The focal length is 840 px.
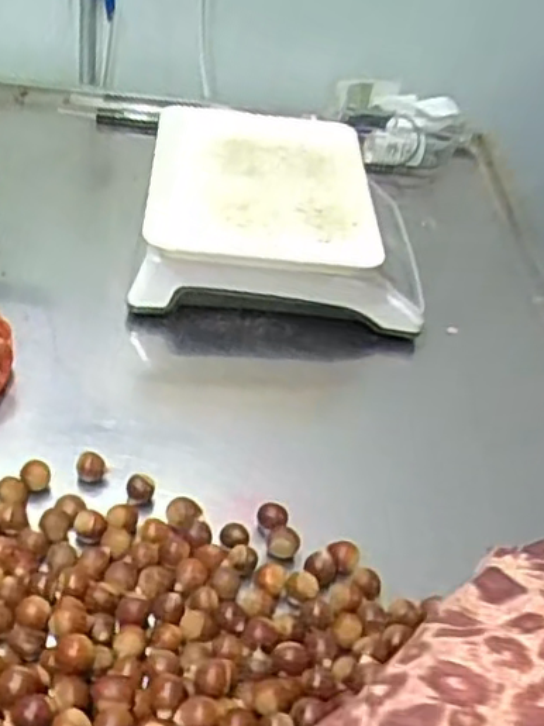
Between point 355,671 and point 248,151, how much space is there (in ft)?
1.844

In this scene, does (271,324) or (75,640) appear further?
(271,324)

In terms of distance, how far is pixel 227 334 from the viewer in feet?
2.658

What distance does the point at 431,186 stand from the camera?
3.561 feet

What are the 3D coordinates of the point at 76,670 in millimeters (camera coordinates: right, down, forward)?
(-116, 182, 474)

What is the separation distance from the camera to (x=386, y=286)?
0.773 m

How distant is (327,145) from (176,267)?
26.0 cm

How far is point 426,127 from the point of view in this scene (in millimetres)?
1064

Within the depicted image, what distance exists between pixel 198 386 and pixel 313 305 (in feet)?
0.483

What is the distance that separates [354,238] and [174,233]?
169 millimetres

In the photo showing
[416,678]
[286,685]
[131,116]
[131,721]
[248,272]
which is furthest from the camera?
[131,116]

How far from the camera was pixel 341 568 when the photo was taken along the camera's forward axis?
23.05 inches

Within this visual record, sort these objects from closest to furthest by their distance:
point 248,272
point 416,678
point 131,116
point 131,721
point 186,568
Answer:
point 416,678 → point 131,721 → point 186,568 → point 248,272 → point 131,116

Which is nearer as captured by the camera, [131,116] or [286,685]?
[286,685]

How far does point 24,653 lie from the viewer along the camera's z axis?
490 millimetres

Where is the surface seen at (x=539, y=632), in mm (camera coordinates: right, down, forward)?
(112, 113, 354)

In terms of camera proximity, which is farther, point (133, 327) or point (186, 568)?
point (133, 327)

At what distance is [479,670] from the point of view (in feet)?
1.111

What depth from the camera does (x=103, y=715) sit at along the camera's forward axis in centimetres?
44.5

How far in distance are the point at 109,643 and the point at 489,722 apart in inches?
10.46

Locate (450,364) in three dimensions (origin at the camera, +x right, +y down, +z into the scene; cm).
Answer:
(17.2, 0.4, 84.9)

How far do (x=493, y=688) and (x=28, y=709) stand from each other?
0.837 feet

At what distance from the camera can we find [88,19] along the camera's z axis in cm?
116.0
